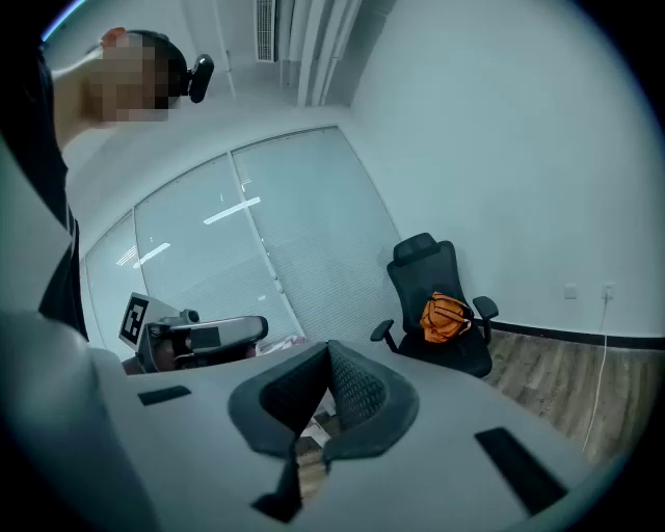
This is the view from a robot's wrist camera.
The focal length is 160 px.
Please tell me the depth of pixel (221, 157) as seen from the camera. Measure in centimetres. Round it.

Roughly 108 cm.

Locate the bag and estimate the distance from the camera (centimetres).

(445, 318), 72 cm

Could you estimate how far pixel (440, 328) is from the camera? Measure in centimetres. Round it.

Roughly 73 cm.

